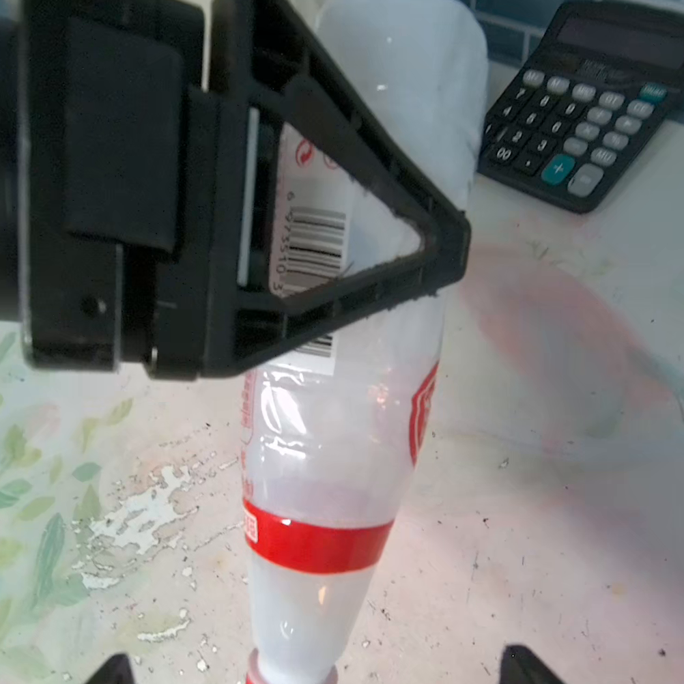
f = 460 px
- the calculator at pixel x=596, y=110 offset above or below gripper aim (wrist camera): 12.0 cm up
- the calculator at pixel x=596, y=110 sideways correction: 21.9 cm to the right
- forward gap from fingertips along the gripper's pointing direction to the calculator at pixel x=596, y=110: 34.2 cm
